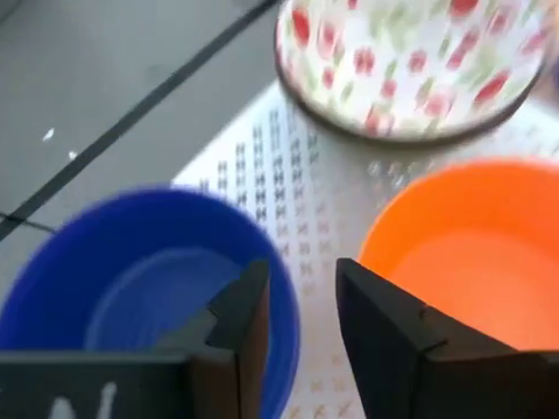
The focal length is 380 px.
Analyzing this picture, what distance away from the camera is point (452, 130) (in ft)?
0.505

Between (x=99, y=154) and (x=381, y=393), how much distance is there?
5.206ft

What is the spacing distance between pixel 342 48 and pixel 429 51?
0.158 ft

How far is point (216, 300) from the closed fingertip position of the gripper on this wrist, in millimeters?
38

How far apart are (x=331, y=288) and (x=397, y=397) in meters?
0.130

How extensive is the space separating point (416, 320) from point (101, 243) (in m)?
0.140

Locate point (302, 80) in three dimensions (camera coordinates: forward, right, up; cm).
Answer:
(19.0, 1.1, 6.5)

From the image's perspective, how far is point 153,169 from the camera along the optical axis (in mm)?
1408

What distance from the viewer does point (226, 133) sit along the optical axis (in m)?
0.245

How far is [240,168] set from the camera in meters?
0.233

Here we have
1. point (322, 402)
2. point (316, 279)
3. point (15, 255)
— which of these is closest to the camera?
point (322, 402)

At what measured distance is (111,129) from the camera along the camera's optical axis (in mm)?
1508

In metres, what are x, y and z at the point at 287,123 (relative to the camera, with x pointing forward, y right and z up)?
(0.241, 0.005, 0.055)

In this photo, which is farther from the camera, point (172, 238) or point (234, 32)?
point (234, 32)

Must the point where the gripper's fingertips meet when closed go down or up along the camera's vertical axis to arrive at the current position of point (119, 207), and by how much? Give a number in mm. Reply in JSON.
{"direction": "up", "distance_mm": 21}

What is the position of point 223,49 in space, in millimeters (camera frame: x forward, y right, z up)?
(1625, -245, 692)

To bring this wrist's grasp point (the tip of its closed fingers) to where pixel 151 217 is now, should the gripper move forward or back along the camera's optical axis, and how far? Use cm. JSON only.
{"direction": "forward", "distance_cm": 5.8}

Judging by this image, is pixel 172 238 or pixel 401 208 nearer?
pixel 401 208

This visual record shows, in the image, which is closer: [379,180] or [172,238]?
[172,238]

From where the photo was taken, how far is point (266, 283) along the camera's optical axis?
0.292ft

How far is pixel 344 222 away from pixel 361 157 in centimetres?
4.3

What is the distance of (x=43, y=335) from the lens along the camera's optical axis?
14.8 cm

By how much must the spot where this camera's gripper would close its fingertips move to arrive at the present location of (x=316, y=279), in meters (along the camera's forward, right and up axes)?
(0.089, 0.012, -0.017)

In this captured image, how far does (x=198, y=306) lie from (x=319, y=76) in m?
0.139

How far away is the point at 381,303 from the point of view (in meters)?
0.075

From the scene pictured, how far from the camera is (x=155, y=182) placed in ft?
4.544

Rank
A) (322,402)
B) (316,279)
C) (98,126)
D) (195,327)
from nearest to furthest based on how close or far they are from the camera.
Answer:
(195,327)
(322,402)
(316,279)
(98,126)
